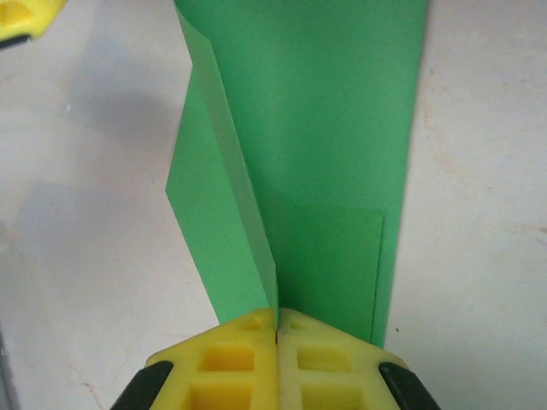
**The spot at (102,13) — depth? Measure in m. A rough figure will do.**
0.23 m

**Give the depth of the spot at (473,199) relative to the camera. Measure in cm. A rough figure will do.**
8 cm

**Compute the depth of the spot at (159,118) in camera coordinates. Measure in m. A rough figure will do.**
0.16 m

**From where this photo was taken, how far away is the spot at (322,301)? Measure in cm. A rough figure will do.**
9 cm

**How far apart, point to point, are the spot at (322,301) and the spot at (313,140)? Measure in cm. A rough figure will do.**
5 cm

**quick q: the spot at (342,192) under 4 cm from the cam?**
No

